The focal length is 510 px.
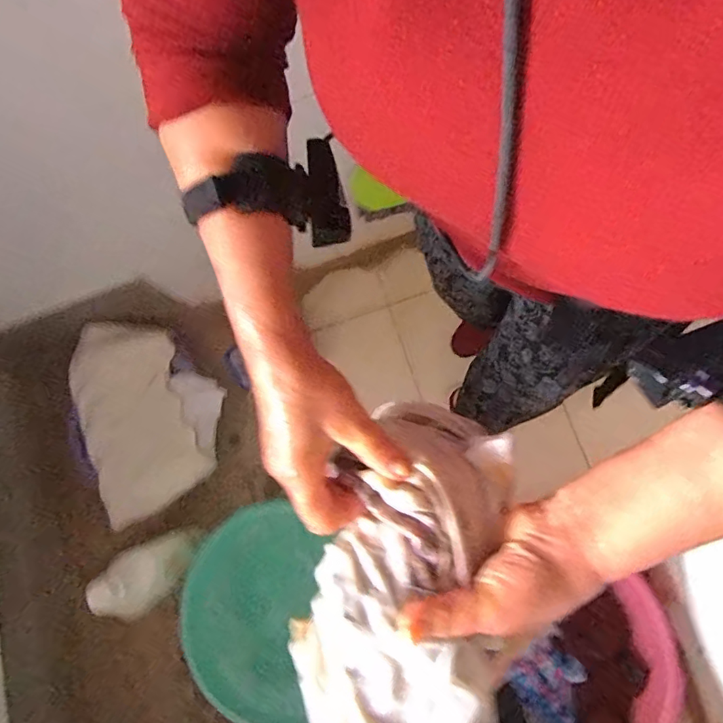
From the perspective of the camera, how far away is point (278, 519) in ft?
3.50

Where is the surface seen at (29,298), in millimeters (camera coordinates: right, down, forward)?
(-657, -124, 1010)

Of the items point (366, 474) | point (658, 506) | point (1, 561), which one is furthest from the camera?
point (1, 561)

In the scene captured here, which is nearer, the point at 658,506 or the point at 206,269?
the point at 658,506

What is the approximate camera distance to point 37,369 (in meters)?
1.10

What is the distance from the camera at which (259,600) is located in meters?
1.01

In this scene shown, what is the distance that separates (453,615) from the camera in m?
0.27

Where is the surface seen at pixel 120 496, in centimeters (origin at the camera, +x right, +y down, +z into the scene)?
(-50.1, 28.0, 106.1)

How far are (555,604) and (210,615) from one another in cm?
86.3

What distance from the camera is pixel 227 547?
39.70 inches

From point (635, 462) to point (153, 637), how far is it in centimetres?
125.3

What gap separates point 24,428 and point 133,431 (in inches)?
9.23

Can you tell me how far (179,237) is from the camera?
104.5 centimetres

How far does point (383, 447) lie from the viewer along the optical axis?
32.0 centimetres

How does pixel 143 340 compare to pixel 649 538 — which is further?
pixel 143 340

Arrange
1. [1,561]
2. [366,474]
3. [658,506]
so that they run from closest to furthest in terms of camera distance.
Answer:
[658,506] < [366,474] < [1,561]

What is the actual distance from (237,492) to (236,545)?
15.4cm

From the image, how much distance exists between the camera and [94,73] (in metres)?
0.73

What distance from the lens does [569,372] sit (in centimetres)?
61.0

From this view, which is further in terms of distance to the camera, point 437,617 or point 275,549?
point 275,549

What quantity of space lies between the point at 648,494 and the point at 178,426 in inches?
39.52

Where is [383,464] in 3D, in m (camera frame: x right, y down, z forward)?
(0.014, 0.064, 0.318)

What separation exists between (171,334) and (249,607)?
1.971 ft
